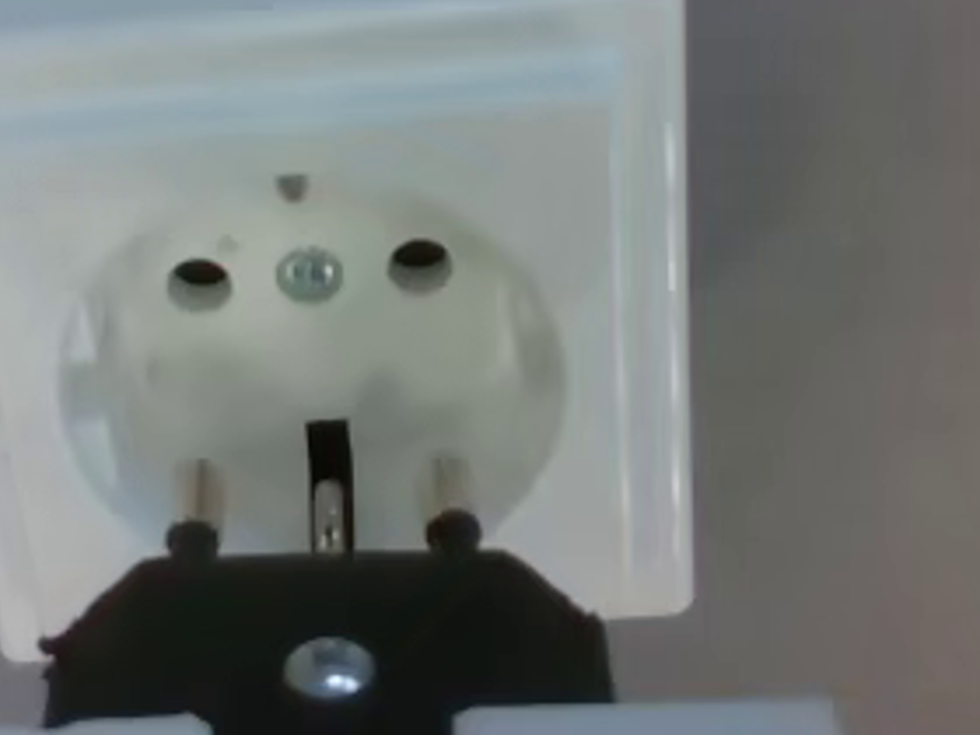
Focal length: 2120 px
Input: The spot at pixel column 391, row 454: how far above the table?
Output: Approx. 38 mm.
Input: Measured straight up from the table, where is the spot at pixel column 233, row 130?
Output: Approx. 50 mm.
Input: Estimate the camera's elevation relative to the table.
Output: Approx. 189 mm.
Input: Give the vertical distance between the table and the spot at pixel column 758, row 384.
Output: Approx. 0 mm.
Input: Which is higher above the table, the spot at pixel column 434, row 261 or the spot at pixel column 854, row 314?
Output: The spot at pixel column 434, row 261.
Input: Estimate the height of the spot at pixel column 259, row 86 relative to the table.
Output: Approx. 49 mm.
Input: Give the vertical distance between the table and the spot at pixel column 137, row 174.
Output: Approx. 50 mm.
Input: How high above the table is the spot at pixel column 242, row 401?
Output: Approx. 35 mm.
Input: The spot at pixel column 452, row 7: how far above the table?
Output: Approx. 46 mm.
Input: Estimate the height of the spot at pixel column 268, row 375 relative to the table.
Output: Approx. 34 mm.
